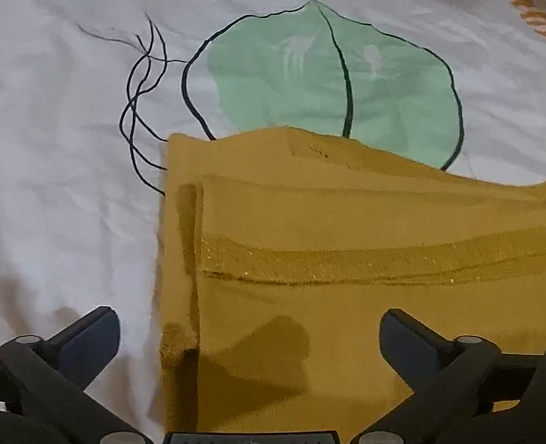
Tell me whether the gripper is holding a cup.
No, it isn't.
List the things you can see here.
There is a folded mustard-yellow fabric item, a white cloth with a green and black print, and two dark gripper fingers.
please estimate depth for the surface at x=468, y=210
24.5 cm
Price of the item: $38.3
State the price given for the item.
The price given is $38.3.
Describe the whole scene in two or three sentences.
A folded mustard-yellow piece of fabric with stitched edges lies on a white cloth printed with a pale green shape and black curving lines. Two dark gripper fingers reach in from the bottom of the view, and a shadow falls on the yellow fabric between them.
